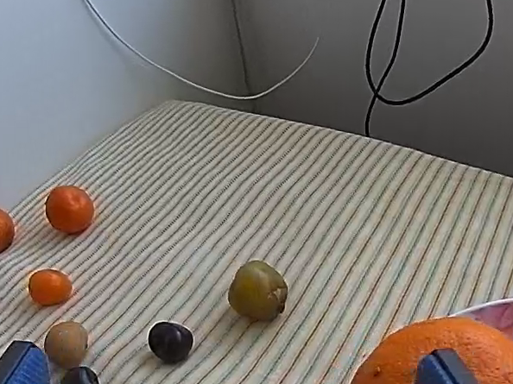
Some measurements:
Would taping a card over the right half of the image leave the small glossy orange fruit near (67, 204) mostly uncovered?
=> yes
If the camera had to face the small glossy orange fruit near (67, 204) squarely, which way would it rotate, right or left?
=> left
